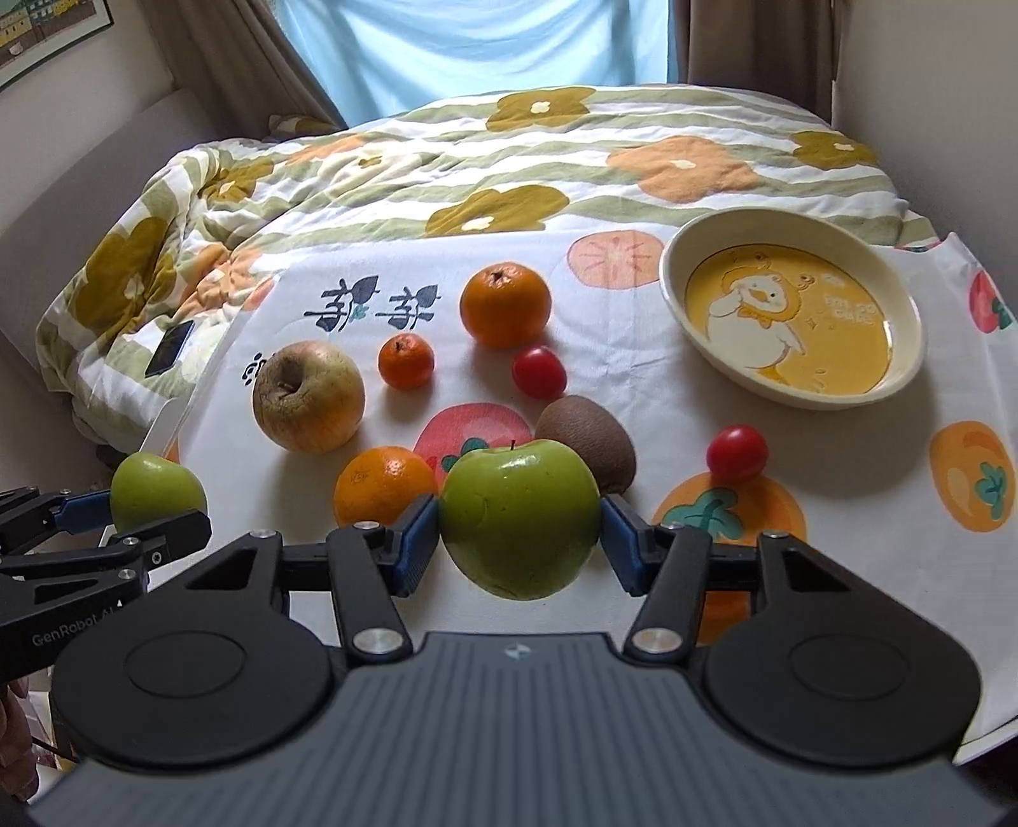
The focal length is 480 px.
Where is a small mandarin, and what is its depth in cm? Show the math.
Location: (406, 361)
Edges: (405, 332), (405, 390)
Apparent size = 390 − 332 = 58 px
Real size ≈ 3.9 cm
Distance = focal length × real size ÷ apparent size = 480 × 3.9 ÷ 58 = 32.3 cm
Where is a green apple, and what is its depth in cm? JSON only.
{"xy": [518, 509], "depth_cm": 12.1}
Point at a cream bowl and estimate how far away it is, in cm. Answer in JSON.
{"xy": [674, 280], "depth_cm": 30.7}
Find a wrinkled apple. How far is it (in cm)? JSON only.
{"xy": [309, 394], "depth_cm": 25.6}
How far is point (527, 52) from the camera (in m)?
1.28
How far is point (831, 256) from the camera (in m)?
0.31
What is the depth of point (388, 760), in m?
0.04
